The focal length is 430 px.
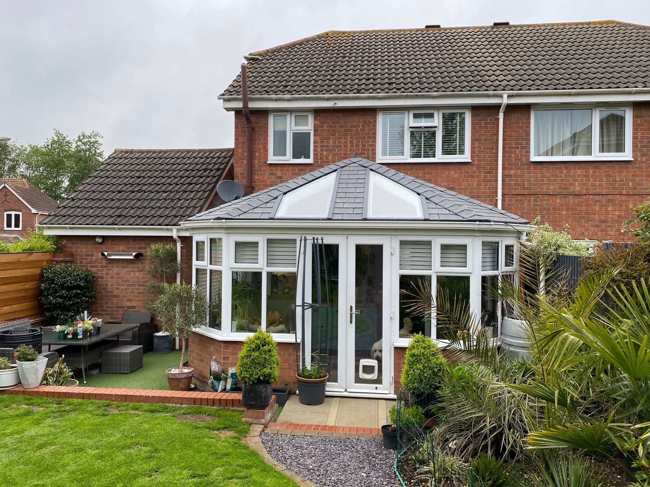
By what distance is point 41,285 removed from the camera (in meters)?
10.3

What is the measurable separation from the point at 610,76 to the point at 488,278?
7024mm

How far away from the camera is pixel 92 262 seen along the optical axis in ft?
37.6

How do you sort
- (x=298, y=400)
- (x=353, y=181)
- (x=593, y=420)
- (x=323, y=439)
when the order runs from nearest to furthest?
(x=593, y=420), (x=323, y=439), (x=298, y=400), (x=353, y=181)

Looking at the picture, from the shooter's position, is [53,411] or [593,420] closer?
[593,420]

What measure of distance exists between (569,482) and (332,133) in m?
9.14

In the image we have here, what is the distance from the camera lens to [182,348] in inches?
299

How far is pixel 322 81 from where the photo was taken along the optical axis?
37.8ft

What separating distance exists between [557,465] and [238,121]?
399 inches

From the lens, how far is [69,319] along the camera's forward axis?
10.4 meters

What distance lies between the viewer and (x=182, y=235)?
11031 millimetres

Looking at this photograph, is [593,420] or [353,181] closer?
[593,420]

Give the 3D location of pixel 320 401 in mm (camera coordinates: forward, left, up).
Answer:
(6930, 76, -2565)

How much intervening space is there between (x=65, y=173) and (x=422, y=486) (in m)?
52.1

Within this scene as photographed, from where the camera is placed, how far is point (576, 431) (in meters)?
3.07

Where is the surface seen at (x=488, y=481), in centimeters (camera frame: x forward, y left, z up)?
(409, -157, -228)

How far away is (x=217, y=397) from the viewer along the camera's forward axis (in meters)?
6.90

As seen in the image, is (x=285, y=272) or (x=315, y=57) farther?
(x=315, y=57)

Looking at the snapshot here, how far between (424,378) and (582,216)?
7.24 meters

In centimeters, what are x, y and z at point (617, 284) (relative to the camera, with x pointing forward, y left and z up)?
(638, -438, -62)

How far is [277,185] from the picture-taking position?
33.2 ft

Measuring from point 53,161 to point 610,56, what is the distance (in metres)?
50.1

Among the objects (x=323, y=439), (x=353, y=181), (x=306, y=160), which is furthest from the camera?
(x=306, y=160)
